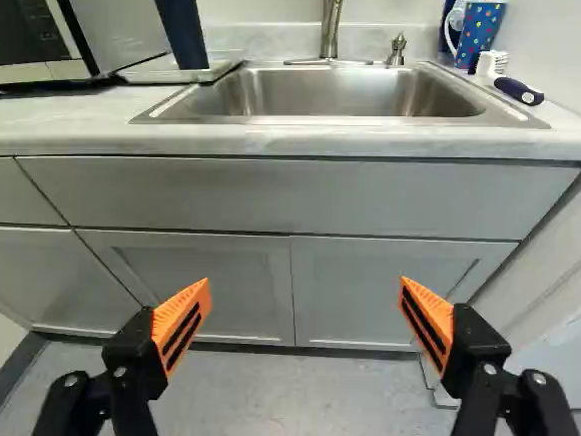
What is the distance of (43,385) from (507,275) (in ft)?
5.17

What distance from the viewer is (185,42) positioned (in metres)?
0.57

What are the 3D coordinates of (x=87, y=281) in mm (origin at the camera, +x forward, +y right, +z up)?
(672, -556, -175)

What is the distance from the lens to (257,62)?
765 mm

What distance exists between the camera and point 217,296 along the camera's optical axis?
673 millimetres

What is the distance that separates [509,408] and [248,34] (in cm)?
96.3

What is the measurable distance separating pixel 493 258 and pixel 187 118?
638mm

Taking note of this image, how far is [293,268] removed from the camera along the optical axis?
554 mm

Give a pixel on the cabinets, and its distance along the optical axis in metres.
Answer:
(274,200), 0.425 metres

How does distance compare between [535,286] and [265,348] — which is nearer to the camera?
[535,286]

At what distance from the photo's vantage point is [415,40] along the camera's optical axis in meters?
0.72

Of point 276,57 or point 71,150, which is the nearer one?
point 71,150

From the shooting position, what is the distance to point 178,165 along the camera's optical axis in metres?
0.40

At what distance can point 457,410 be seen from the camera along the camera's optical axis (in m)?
0.74

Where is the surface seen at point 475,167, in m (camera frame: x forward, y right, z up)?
(0.351, 0.280, 0.076)

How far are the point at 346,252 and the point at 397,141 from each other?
0.783 ft

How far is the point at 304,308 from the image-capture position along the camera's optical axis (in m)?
0.67

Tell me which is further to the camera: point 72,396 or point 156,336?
point 156,336
